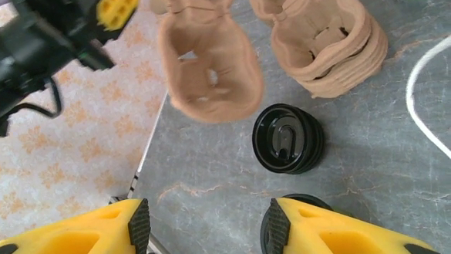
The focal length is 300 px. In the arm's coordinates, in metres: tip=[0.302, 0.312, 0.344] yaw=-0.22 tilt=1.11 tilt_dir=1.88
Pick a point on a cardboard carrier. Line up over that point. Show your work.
Cardboard carrier: pixel (204, 63)
Spot straight below the gripper: (437, 229)
Gap right in the picture ≈ -0.089 m
Gap up in the picture ≈ 0.128 m
Picture right, in the arm's axes = (cos(yaw), sin(yaw)) = (cos(-0.22), sin(-0.22)) = (0.976, -0.218)
Picture up, in the arm's axes = (-sin(yaw), cos(yaw)) = (0.218, 0.976)
Move = gap right * picture right + gap up * picture up = -0.089 * (0.976, -0.218) + 0.128 * (0.218, 0.976) = (-0.059, 0.144) m
New position = tip + move = (0.302, 0.312) + (-0.059, 0.144) = (0.243, 0.456) m
Distance to move = sqrt((-0.059)^2 + 0.144^2) = 0.156 m
Lined up to begin with (within 0.02 m)? 0.156 >= 0.02, so no
